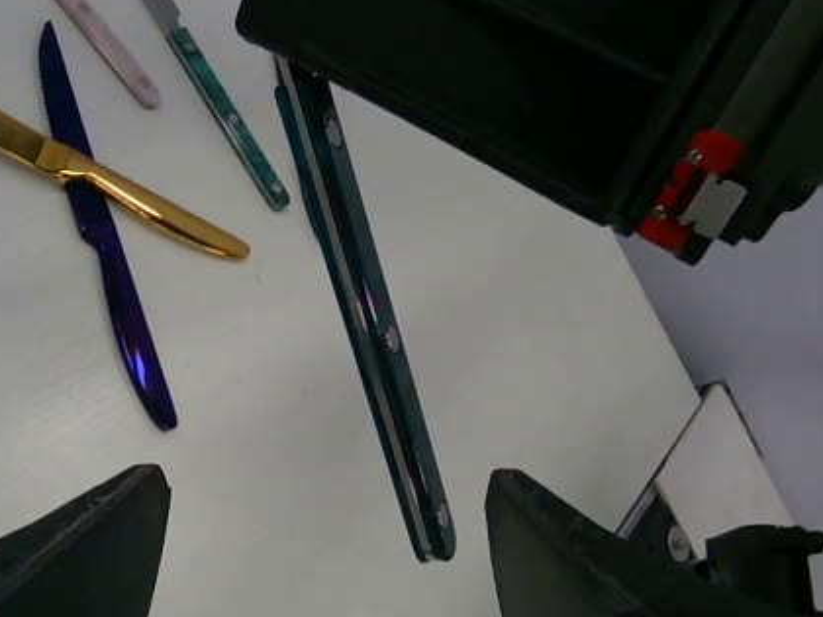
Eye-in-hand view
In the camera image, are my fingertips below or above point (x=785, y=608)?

Above.

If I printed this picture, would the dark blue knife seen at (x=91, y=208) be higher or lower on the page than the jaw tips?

Higher.

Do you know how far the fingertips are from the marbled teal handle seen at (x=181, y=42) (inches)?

14.2 inches.

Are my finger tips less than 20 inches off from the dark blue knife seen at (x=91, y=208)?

Yep.

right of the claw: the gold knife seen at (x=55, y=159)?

Nope.

